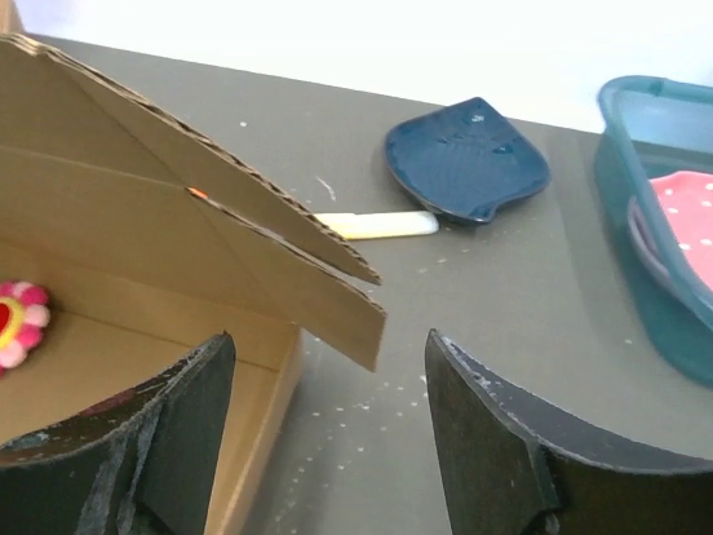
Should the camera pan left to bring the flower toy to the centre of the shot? Yes
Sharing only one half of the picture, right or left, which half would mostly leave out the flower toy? Right
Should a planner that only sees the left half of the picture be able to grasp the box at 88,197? Yes
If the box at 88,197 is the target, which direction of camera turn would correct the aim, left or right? Left
